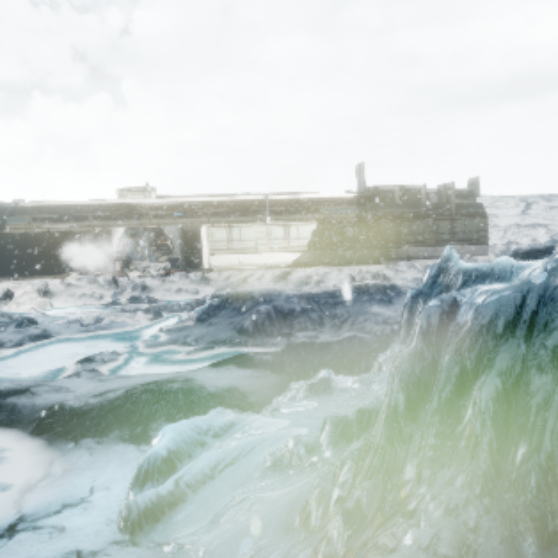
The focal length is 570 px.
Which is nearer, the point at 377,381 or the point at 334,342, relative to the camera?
the point at 377,381

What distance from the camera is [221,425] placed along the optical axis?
9254 millimetres

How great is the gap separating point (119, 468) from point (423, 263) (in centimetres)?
2664

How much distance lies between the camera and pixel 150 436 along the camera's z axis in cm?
1052

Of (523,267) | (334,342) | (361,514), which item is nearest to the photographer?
(361,514)

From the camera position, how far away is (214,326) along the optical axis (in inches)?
800

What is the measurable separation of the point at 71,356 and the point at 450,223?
2513 cm

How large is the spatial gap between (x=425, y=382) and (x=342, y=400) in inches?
177

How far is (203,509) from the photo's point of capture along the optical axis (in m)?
7.34

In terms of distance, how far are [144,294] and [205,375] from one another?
58.1ft

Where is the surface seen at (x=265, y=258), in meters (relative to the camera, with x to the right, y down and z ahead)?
(-0.70, -1.19, 36.17)

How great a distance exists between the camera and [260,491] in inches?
276

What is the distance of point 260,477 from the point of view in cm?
747

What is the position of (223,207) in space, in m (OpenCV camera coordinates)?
(-3.52, -4.62, 38.07)

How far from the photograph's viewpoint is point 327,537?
16.8ft

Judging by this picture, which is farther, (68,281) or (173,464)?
(68,281)

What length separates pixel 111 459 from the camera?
9.94 metres

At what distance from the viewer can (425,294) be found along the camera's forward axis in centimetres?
912

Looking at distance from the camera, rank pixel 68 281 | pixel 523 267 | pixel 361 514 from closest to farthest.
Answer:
pixel 361 514, pixel 523 267, pixel 68 281

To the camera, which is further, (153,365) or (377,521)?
(153,365)

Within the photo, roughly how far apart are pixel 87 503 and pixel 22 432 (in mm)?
4149

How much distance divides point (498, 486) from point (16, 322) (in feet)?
71.0

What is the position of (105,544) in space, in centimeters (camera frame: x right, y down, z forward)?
(-207, 324, 700)
